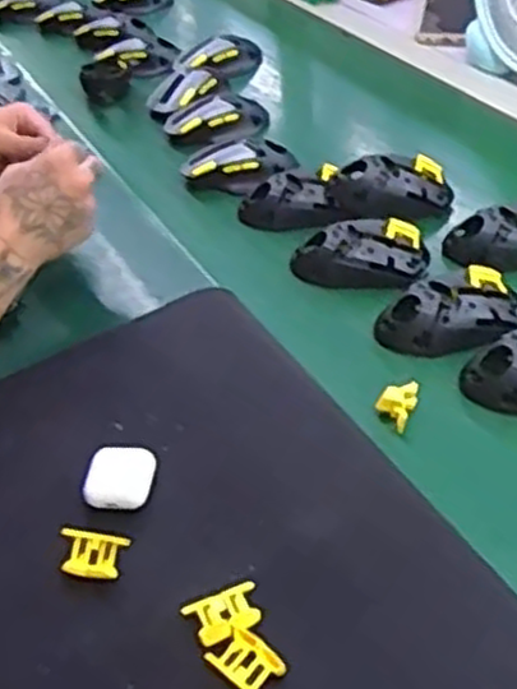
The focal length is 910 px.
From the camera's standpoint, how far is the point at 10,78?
119.7 centimetres

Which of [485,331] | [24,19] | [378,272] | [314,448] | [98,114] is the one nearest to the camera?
[314,448]

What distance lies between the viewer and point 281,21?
4.569ft

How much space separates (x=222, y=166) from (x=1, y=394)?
0.347 meters

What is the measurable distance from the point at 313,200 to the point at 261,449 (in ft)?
1.016

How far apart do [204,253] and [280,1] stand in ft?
2.277

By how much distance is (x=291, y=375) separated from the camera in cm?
68.1

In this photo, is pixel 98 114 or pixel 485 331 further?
pixel 98 114

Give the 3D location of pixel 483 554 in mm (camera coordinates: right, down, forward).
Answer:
(138, 128, 582)

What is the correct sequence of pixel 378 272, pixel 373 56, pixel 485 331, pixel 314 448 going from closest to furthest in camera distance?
pixel 314 448 < pixel 485 331 < pixel 378 272 < pixel 373 56

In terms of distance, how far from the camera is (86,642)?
55.5 centimetres

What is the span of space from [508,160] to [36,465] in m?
0.806

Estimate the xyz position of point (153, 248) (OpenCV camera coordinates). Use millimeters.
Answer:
(-98, -90, 837)

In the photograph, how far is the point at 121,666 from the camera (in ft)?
1.779

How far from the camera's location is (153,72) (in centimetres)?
112.5

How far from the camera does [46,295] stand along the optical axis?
2.716 ft

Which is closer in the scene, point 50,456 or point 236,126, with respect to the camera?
point 50,456

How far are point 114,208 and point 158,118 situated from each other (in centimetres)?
26.0

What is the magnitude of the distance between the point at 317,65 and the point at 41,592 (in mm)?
999

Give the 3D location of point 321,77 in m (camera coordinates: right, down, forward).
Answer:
(0.096, -0.411, 1.365)

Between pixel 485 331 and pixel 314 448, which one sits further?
pixel 485 331

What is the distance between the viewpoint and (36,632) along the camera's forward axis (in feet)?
1.836

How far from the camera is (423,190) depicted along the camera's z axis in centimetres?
85.8
